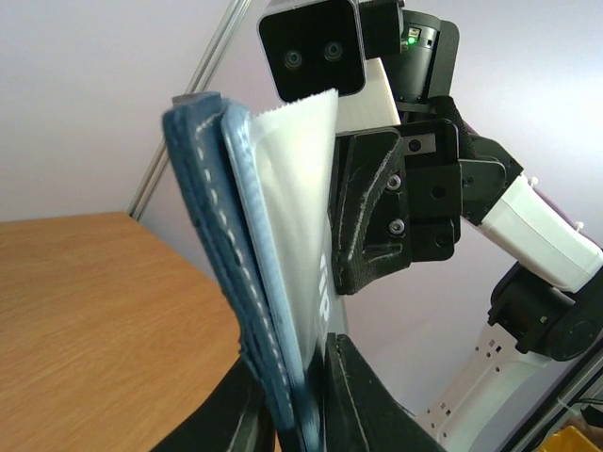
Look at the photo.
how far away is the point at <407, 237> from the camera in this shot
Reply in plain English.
171 millimetres, roughly.

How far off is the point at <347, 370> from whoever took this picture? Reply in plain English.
About 72 millimetres.

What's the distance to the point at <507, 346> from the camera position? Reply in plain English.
That's 422 millimetres.

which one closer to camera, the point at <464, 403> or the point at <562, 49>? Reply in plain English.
It looks like the point at <464, 403> is nearer.

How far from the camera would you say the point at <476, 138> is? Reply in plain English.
Depth: 266 millimetres.

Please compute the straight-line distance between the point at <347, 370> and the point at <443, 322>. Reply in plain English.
Somewhere around 784 millimetres.

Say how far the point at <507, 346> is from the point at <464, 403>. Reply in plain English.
It comes to 92 millimetres.

